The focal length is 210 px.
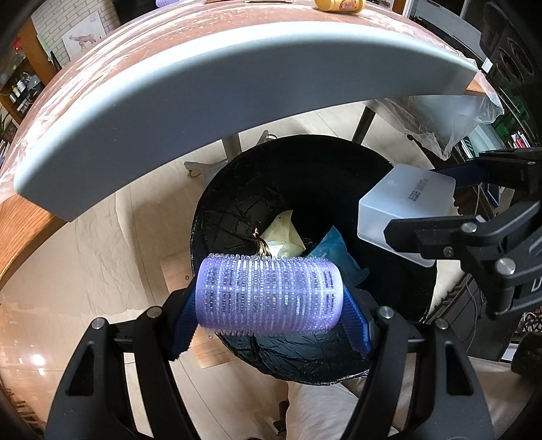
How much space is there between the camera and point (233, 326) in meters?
0.086

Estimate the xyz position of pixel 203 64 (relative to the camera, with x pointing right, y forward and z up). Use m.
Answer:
(-0.018, 0.042, 0.042)

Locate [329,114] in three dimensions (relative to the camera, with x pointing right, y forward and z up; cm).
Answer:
(29.1, 88.7, 51.9)

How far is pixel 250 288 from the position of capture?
0.291 feet

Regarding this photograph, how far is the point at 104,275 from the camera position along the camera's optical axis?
0.298 metres

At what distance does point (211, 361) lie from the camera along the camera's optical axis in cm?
32.7

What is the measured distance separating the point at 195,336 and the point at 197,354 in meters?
0.039

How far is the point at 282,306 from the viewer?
8.7 cm

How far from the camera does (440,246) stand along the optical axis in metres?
0.063

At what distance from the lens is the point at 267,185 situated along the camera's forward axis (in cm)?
25.0

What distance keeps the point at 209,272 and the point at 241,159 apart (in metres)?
0.127

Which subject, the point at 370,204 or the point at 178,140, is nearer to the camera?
the point at 178,140

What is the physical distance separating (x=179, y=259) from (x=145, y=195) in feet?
1.088

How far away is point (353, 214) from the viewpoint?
0.274 m

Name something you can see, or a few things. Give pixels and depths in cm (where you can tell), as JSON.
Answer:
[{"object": "box", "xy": [402, 210], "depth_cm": 9.3}, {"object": "purple hair roller", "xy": [267, 294], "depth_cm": 8.8}, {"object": "wooden table", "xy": [148, 49]}, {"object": "blue wrapper", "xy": [335, 254], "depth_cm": 29.5}, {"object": "black-lined trash bin", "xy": [236, 189], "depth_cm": 21.2}]

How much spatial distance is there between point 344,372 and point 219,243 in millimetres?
168

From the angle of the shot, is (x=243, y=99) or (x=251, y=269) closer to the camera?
(x=243, y=99)

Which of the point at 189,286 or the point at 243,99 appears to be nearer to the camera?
the point at 243,99
